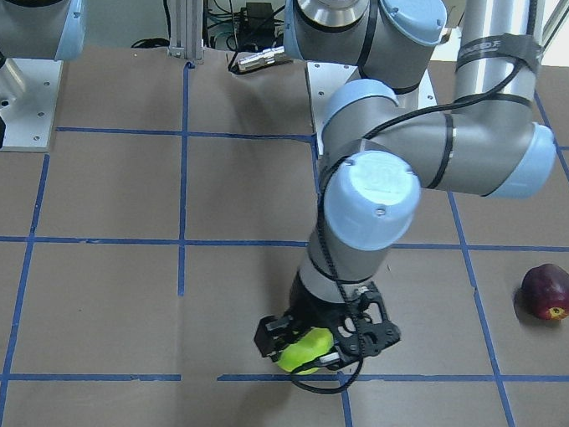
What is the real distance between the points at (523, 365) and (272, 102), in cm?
65.4
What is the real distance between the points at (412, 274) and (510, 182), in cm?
40.1
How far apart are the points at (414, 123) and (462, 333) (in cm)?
45.8
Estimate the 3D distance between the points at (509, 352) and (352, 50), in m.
0.544
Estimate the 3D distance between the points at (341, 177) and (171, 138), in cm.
65.2
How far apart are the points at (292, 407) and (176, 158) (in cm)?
49.7
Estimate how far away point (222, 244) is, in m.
0.973
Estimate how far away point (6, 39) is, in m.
0.923
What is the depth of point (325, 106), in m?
0.595
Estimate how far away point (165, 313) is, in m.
0.901
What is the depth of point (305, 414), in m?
0.835
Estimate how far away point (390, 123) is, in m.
0.553
